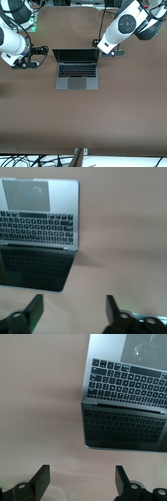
How far should the fingers shift up or down, in the wrist frame, to be in line with the laptop at (135, 386)?
Looks like 13.4 centimeters up.
remaining end effector advance to the laptop at (135, 386)?
The laptop at (135, 386): 22.4 centimeters.
Lateral offset direction of the laptop at (135, 386) relative to the TCP: left or right?
That's right.
